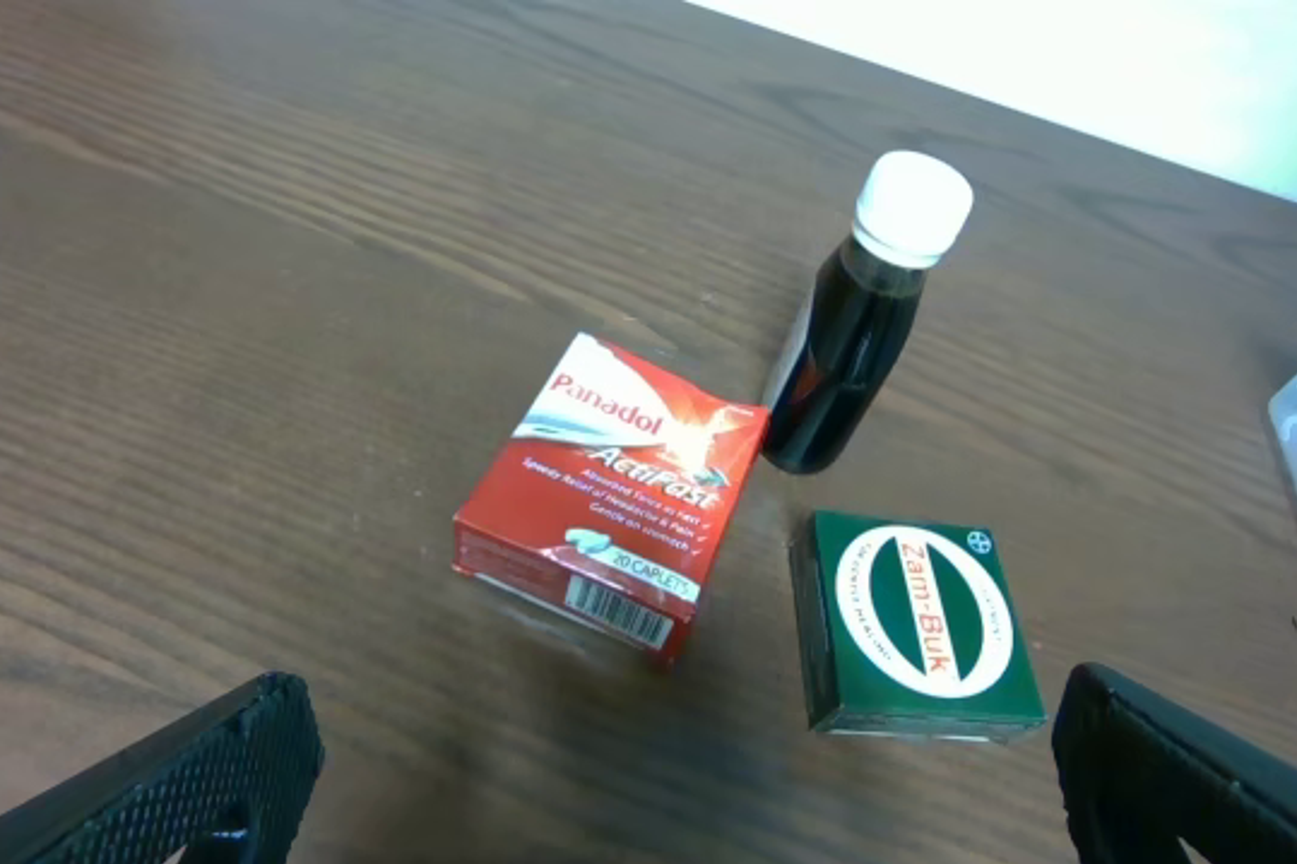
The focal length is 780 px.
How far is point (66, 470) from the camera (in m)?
0.230
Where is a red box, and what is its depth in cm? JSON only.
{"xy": [590, 525], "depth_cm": 22.0}
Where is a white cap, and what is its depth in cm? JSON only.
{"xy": [915, 196], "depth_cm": 21.9}
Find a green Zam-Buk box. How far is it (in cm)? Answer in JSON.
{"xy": [915, 663], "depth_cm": 22.0}
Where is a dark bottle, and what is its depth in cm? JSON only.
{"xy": [850, 326], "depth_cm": 24.1}
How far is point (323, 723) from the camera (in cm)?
20.1
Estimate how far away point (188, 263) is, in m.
0.292
